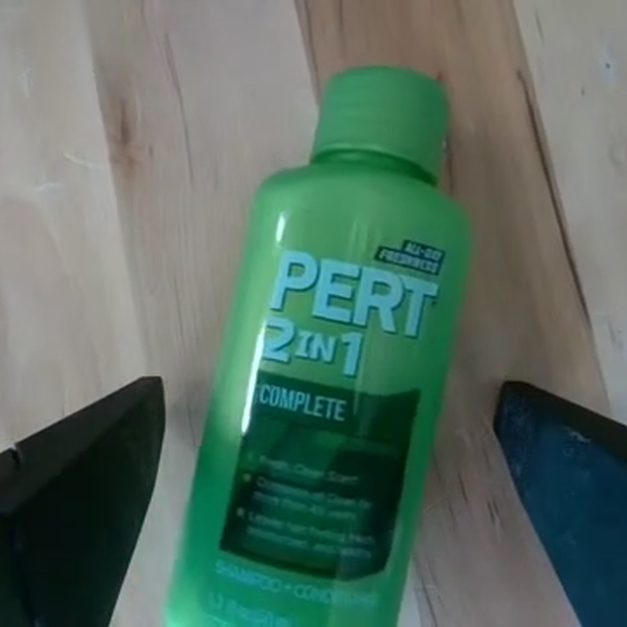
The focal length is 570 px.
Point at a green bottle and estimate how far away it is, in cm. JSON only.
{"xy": [343, 314], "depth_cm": 8.2}
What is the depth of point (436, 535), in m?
0.10
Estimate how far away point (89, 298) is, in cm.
10.9
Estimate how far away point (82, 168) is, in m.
0.11
